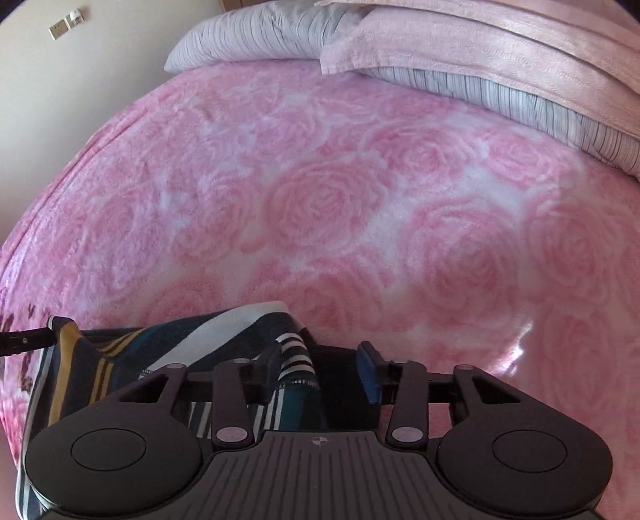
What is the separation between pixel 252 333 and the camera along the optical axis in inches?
6.08

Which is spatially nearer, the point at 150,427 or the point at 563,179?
the point at 150,427

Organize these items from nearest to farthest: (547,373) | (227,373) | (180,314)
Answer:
(227,373), (547,373), (180,314)

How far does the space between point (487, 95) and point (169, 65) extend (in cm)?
90.7

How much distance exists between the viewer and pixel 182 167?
0.383 meters

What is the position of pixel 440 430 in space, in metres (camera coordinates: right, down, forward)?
(0.068, 0.090, 0.147)

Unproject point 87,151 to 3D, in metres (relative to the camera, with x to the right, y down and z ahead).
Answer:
(-0.592, -0.311, 0.512)

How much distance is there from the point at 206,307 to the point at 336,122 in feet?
0.966

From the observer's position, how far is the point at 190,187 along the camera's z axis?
35.4 cm

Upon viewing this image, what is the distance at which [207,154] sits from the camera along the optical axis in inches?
15.23

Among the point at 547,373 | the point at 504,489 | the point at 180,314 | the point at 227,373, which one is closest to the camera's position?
the point at 504,489

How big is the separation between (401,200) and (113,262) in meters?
0.348

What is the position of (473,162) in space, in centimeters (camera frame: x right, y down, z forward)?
(17.1, -13.1, 29.1)

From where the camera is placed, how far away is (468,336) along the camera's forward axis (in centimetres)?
20.3

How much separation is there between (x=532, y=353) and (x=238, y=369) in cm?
21.7

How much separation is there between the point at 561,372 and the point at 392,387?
0.629 feet

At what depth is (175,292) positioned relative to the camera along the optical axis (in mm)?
269

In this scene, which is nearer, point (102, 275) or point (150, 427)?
point (150, 427)

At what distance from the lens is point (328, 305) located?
23.6cm

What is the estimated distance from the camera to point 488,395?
72mm

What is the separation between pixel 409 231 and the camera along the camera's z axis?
0.259 m

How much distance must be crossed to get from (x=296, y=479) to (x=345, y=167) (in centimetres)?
31.8
